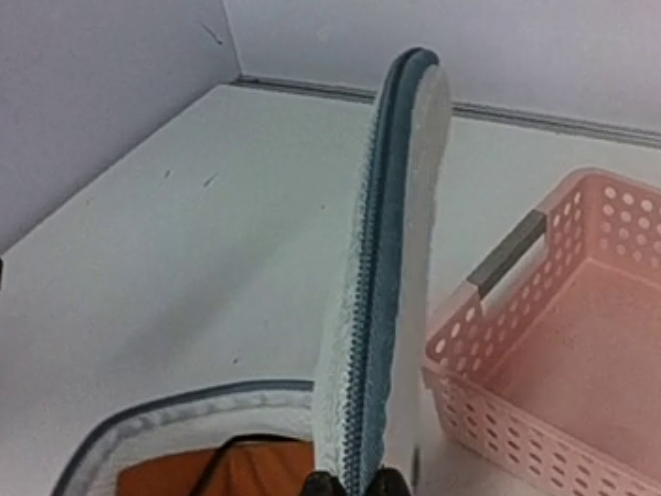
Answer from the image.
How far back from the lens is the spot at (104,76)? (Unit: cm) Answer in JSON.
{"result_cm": 74.4}
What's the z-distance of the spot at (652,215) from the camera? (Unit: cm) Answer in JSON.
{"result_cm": 41.7}
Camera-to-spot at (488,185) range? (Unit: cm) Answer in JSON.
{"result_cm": 58.4}
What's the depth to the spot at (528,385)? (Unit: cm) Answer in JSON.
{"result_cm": 41.1}
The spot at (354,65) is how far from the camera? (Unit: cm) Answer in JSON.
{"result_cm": 81.2}
